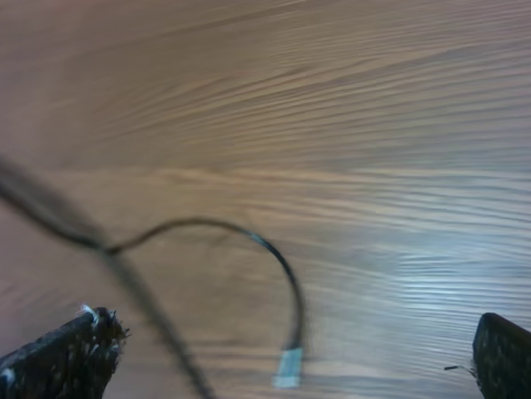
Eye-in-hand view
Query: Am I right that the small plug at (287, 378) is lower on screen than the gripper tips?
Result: Yes.
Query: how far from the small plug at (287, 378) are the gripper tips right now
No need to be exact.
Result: Close to 9 inches.
